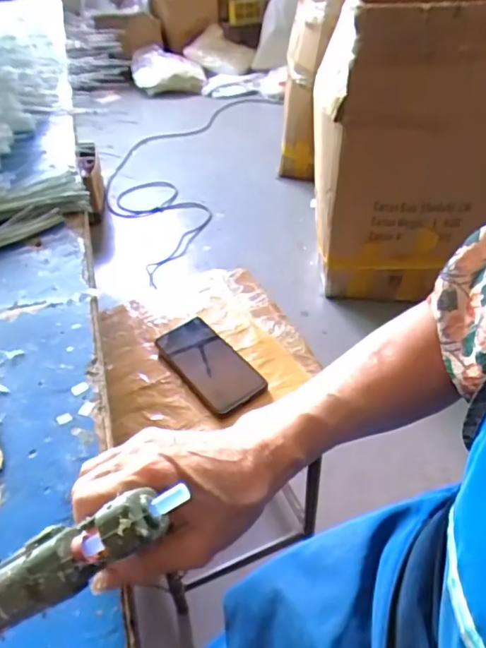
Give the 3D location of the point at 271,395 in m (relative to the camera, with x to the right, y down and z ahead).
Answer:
(0.037, 0.093, 0.651)

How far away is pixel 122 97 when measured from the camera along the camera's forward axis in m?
2.577

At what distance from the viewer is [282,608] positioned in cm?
37.0

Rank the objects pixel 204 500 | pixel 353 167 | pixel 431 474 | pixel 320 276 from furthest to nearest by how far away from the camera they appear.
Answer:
pixel 320 276 > pixel 353 167 > pixel 431 474 > pixel 204 500

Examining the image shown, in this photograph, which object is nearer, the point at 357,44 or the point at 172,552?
the point at 172,552

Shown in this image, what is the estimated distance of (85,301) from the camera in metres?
0.474

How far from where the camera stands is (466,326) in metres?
0.326

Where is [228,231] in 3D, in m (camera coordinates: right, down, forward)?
(-0.051, -0.322, 1.764)

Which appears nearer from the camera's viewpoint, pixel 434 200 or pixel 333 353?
pixel 434 200

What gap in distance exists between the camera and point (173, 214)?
1.863m

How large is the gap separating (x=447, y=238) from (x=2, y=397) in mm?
1152

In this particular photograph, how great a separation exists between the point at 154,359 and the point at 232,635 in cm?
39.2

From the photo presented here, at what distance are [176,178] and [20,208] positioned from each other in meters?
1.610

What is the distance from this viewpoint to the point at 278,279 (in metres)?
1.588

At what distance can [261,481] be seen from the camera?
284 mm

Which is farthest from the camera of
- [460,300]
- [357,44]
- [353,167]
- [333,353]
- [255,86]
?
[255,86]

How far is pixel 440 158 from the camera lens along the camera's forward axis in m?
1.113

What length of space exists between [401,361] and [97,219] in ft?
5.435

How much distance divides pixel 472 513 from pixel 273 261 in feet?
4.786

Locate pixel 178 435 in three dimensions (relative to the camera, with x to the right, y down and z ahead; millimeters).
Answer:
(-38, 66, 296)

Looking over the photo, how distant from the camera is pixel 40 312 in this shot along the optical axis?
0.464 m

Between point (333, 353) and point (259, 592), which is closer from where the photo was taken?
point (259, 592)

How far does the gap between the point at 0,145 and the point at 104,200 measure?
126.1 cm
